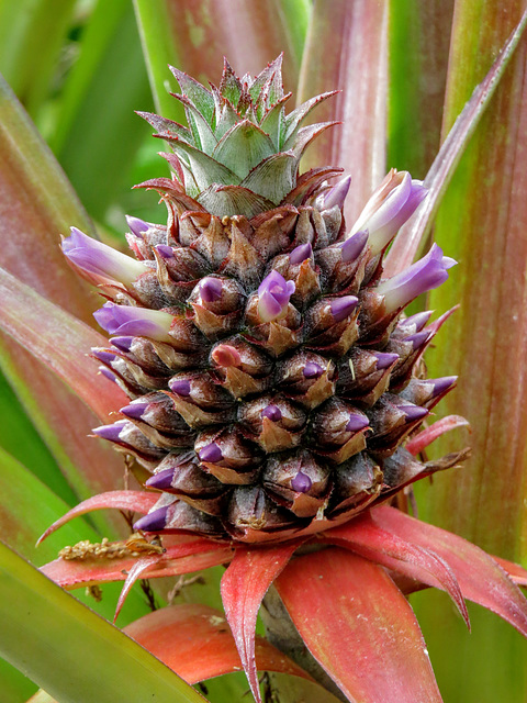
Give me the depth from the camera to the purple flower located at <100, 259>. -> 10.2 inches
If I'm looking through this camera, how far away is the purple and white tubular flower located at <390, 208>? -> 10.1 inches
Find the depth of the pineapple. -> 9.7 inches
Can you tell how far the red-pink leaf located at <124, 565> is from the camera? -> 10.3 inches
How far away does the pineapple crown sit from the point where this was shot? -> 9.8 inches
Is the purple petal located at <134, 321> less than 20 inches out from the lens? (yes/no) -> yes
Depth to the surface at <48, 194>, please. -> 13.6 inches
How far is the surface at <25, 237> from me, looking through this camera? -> 13.5 inches
